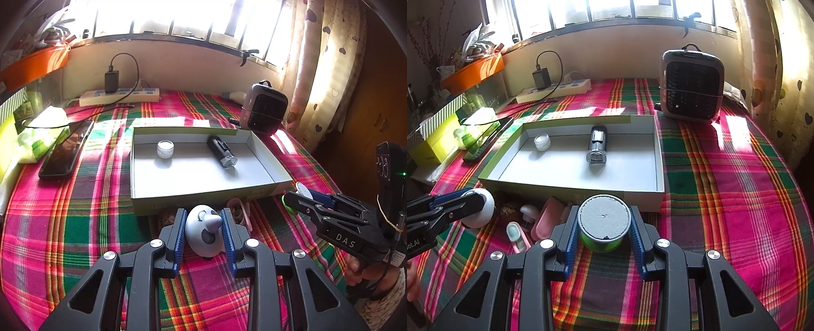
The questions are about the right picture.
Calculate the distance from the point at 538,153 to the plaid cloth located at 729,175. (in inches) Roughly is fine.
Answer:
12
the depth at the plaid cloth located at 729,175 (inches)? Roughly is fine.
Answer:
8
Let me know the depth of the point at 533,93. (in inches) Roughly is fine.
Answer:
19
